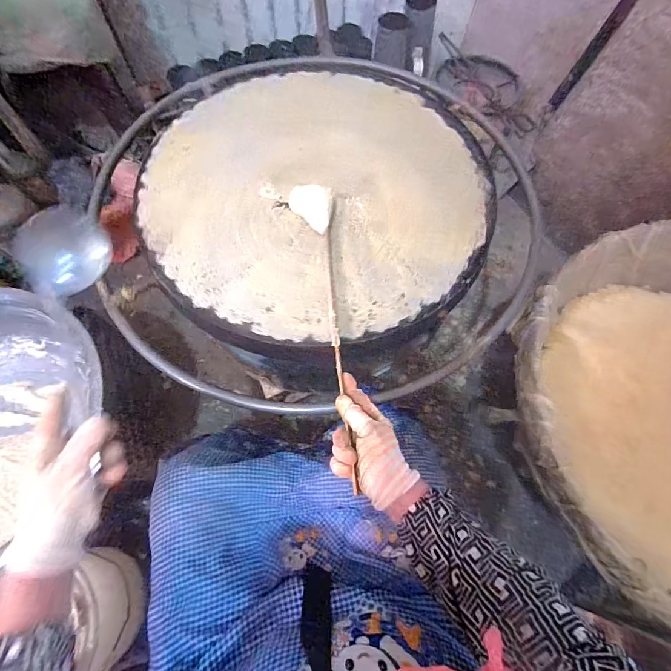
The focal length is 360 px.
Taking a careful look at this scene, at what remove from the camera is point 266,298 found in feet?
1.85

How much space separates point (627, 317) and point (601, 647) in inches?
29.12

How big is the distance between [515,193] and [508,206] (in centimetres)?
4.6

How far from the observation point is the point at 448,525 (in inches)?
14.56

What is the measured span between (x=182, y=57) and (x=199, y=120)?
0.92m

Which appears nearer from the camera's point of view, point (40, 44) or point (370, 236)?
point (370, 236)

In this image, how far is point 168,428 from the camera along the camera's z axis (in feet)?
3.29

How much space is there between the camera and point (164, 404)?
1012 mm

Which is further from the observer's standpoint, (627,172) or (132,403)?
(627,172)

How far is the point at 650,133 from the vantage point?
1.02m

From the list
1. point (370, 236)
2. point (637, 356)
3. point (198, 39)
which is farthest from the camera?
point (198, 39)

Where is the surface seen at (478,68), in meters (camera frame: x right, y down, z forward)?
(0.457, -0.857, 1.162)

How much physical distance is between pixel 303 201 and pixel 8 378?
2.583 ft

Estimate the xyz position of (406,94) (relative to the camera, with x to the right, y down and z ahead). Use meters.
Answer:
(0.147, -0.498, 0.749)

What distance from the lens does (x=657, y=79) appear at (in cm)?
97.1

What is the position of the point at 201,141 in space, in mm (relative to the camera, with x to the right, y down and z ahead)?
(-257, -374, 698)

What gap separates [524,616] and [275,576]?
301 mm

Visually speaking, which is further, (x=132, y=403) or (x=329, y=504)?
(x=132, y=403)

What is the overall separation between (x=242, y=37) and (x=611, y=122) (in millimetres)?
1318

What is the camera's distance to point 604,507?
2.248ft

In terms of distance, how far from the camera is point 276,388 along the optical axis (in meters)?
0.86

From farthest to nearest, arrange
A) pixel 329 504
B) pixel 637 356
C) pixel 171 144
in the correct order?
pixel 637 356 → pixel 171 144 → pixel 329 504

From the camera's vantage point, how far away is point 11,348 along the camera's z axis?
2.701ft
